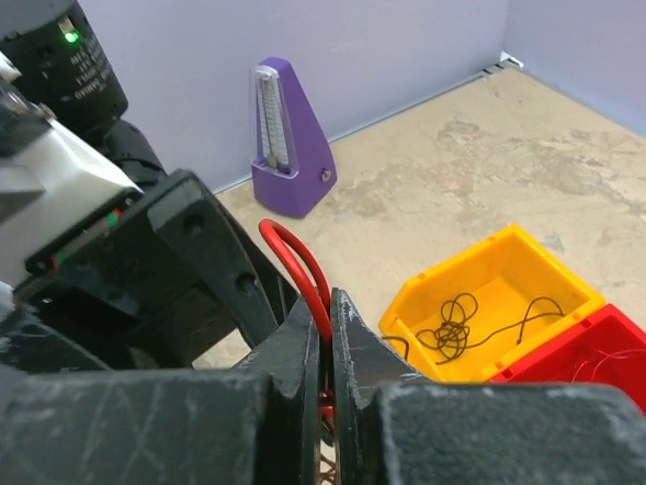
- The spot at [303, 55] closer than 29 centimeters to the lens? Yes or no?
- no
- Distance from camera: which is greater, the spot at [365, 314] or the spot at [415, 340]?
- the spot at [365, 314]
- distance camera the spot at [213, 81]
Roughly is fine.
- 64 centimeters
- Which is more close to camera, the spot at [70, 43] or the spot at [342, 269]?
- the spot at [70, 43]
